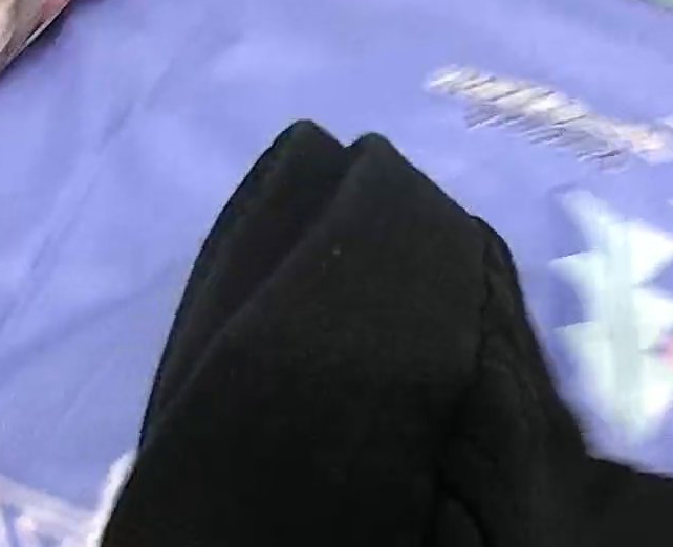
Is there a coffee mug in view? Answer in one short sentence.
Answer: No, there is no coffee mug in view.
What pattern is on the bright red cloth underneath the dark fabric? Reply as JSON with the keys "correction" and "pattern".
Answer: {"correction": "The cloth underneath is purple-blue, not bright red.", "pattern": "pale printed shapes, including a spiky one and a striped, sketchy one"}
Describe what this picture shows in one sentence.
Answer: A piece of black fabric with two folded peaks lies on a purple-blue cloth printed with pale shapes.
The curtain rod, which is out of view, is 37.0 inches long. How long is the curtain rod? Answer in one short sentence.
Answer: The curtain rod is 37.0 inches long.
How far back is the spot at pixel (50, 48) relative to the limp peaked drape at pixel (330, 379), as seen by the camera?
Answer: 26.8 centimeters
